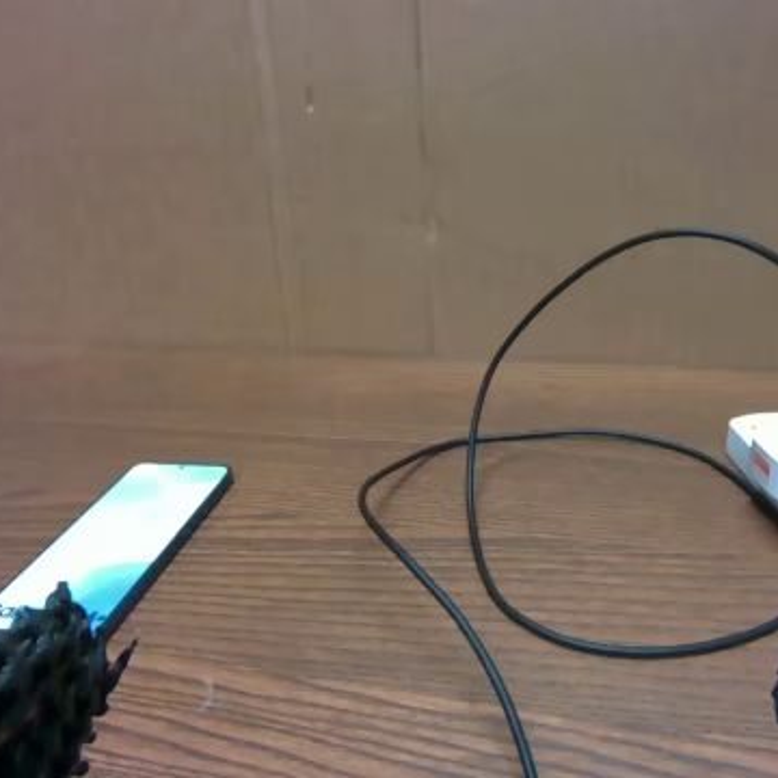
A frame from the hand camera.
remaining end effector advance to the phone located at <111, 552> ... 0.250 meters.
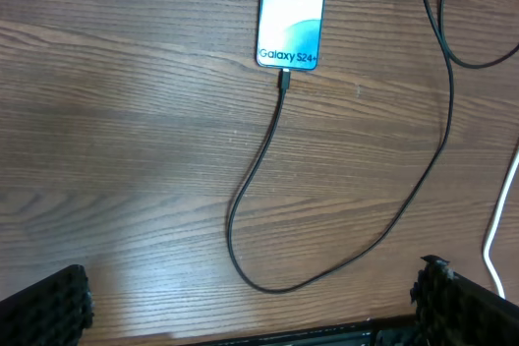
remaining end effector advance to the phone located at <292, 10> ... 0.323 meters.
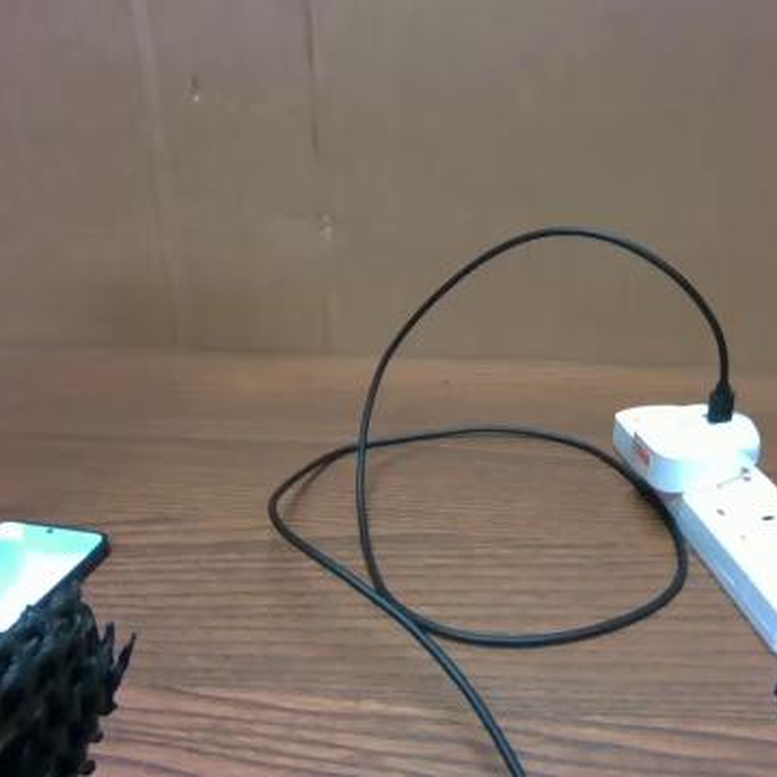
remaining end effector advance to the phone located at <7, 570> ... 0.218 meters.
